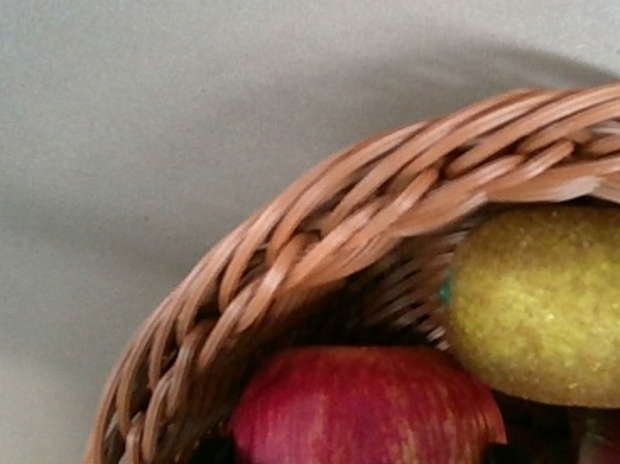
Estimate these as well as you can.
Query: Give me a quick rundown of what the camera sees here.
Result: A brown woven basket sits on a plain grey surface, with only part of it in frame. Inside are a reddish apple-like fruit and a fuzzy yellow-green one, both cut off by the image edges. A soft shadow falls on the surface outside the rim.
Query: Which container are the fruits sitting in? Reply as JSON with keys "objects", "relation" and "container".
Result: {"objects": "fruits", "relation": "in", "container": "wicker basket"}
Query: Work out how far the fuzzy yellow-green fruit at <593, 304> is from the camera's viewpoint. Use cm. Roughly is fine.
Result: about 12 centimeters
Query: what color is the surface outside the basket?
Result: It's a plain grey.
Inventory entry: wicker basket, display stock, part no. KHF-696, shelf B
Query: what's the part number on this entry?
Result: KHF-696
